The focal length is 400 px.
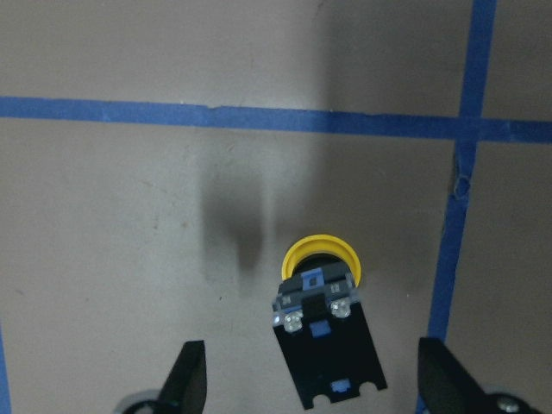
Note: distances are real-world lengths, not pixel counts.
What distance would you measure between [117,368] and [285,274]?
0.112 m

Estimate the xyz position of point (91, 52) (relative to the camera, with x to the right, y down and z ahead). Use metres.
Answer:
(-0.086, -0.072, 0.184)

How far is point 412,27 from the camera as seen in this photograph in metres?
0.175

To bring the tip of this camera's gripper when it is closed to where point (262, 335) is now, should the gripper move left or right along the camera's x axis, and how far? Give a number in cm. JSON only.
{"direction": "left", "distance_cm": 2.1}

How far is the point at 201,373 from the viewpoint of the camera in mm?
141

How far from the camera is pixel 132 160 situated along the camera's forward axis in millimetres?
195

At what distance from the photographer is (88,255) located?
0.683 ft

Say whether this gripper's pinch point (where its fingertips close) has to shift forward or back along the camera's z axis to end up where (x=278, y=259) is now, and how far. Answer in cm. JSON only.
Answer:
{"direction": "forward", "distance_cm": 4.3}

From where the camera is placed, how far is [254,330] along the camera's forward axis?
21.4 centimetres

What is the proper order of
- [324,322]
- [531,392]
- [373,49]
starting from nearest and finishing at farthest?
[324,322] < [373,49] < [531,392]

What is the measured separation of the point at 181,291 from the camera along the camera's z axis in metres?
0.210

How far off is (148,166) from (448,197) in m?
0.145

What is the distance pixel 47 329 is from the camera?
220 mm

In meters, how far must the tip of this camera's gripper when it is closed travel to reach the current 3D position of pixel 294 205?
0.069

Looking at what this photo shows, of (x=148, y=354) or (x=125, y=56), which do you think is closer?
(x=125, y=56)

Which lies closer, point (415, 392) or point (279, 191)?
point (279, 191)

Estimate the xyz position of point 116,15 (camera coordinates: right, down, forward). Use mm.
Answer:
(-73, -87, 180)

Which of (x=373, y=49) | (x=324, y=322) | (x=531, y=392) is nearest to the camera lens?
(x=324, y=322)

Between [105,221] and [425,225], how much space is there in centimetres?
16.0

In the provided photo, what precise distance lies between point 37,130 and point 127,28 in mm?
67

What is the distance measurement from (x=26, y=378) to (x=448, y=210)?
249mm

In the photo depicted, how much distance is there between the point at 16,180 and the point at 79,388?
0.399 ft

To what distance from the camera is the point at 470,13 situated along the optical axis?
0.565ft

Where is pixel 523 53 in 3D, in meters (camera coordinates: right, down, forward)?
(0.107, -0.068, 0.175)

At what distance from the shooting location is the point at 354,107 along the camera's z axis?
7.24 inches

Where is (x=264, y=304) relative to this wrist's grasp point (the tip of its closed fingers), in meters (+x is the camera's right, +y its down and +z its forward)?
(-0.020, -0.007, 0.050)
